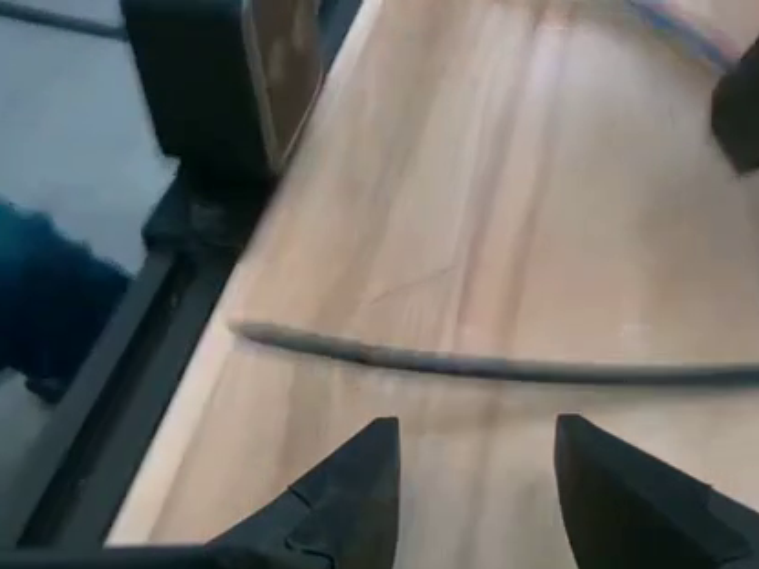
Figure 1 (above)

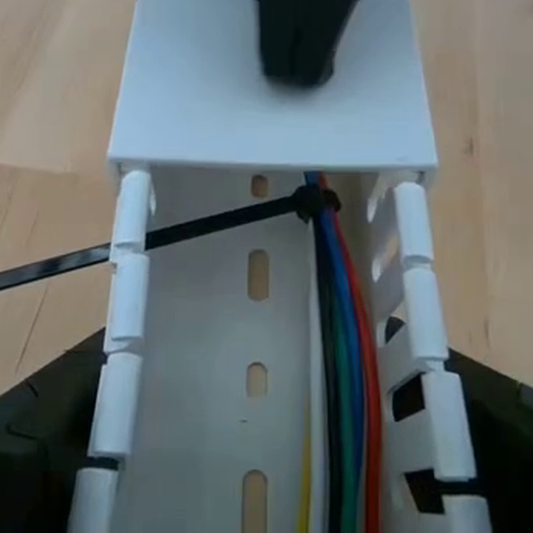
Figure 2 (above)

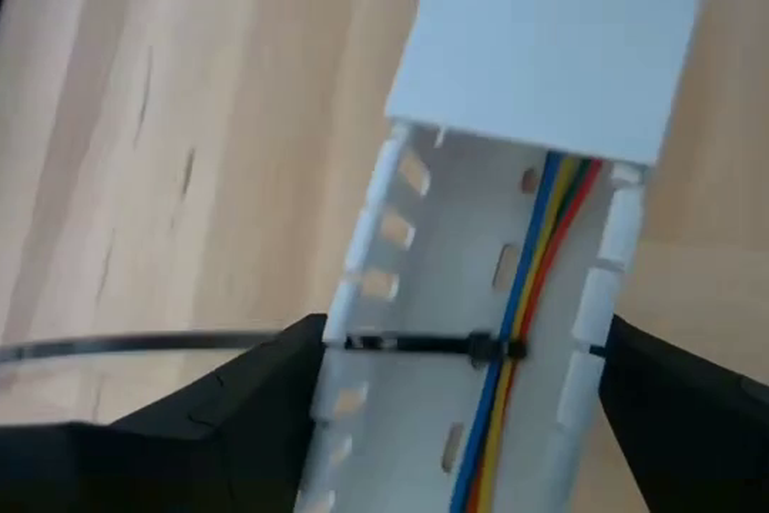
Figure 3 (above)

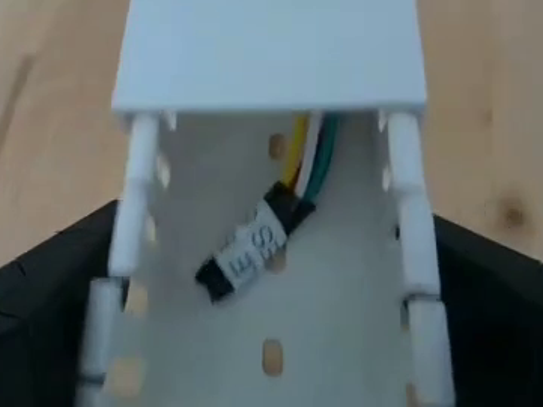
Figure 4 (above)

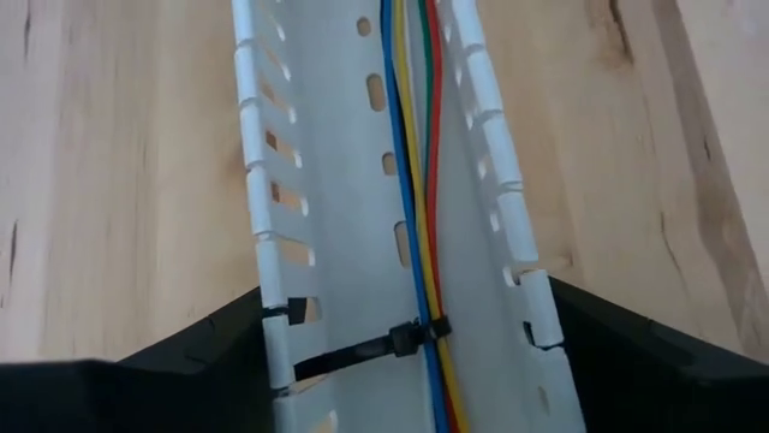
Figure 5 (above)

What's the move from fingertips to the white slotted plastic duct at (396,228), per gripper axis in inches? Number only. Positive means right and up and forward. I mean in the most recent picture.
(-0.3, 0.5, 0.5)
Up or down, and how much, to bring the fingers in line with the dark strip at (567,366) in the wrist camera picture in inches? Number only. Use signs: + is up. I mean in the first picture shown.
0.1
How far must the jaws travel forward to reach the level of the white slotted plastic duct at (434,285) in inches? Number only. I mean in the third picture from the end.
0.4
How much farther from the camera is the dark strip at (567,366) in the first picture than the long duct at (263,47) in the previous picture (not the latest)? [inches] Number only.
1.6
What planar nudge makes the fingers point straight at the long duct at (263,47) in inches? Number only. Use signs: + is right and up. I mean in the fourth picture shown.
(-0.1, 1.6)
